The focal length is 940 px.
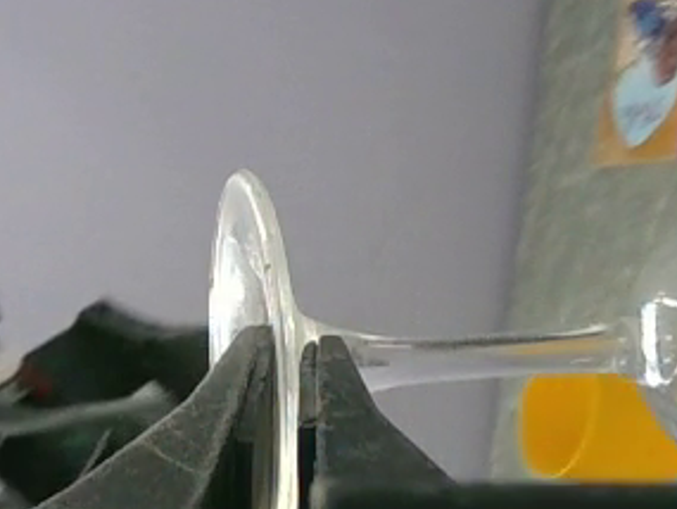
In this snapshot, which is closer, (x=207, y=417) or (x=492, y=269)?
(x=207, y=417)

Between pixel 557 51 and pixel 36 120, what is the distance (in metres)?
0.552

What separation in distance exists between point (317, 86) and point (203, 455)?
3.048 feet

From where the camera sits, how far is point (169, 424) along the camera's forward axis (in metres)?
0.103

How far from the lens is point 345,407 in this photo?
0.106m

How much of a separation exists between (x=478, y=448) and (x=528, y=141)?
0.339 meters

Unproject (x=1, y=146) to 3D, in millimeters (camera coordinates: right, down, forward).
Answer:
(-321, -103, 883)

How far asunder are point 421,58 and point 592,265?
33.0cm

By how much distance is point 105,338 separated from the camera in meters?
0.457

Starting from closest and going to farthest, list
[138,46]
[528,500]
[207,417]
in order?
1. [528,500]
2. [207,417]
3. [138,46]

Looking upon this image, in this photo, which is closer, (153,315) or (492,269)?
(153,315)

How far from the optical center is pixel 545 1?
43.68 inches

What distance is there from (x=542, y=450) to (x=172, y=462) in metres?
0.507

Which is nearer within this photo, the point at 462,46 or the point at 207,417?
the point at 207,417

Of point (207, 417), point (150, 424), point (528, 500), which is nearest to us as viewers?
point (528, 500)

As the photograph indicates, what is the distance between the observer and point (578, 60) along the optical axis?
0.971 m

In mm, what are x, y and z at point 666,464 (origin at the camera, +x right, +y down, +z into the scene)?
(186, 119, 532)

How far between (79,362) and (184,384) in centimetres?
6.0

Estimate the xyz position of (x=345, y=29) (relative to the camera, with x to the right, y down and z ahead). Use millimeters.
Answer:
(7, -247, 1022)

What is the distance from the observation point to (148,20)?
95.0cm

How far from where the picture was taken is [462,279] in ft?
3.333

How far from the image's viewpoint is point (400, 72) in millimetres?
1036

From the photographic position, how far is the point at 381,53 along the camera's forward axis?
3.383ft
